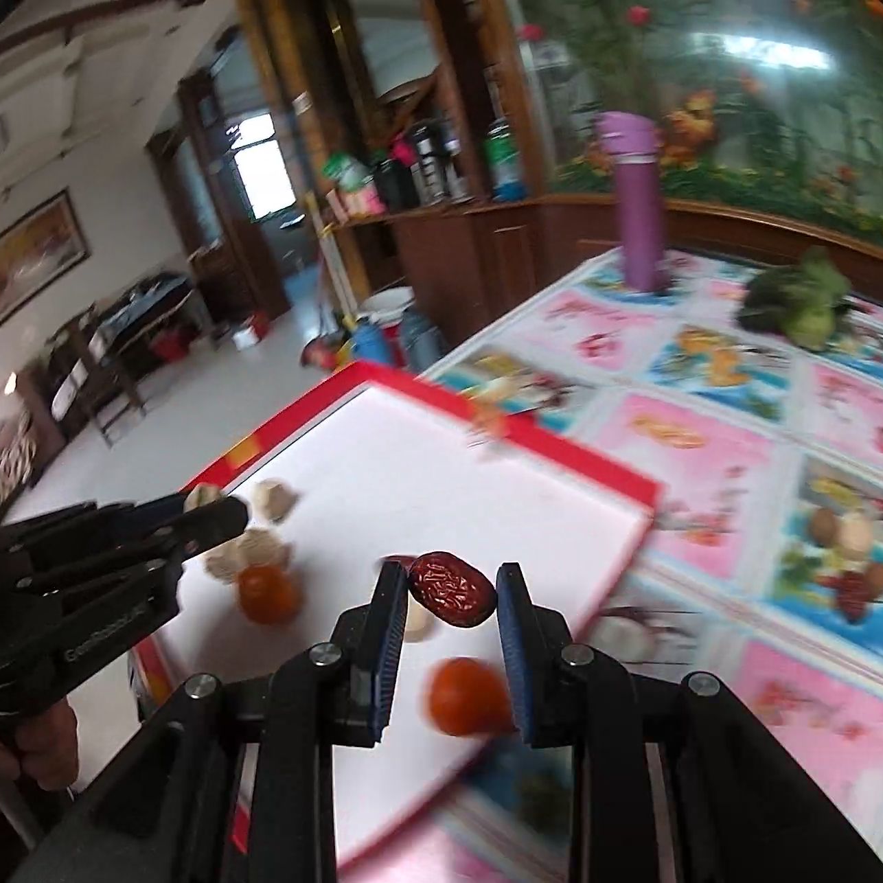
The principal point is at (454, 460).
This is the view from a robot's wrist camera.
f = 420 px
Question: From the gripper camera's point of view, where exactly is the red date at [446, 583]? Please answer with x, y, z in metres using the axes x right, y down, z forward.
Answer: (-0.001, 0.034, 0.117)

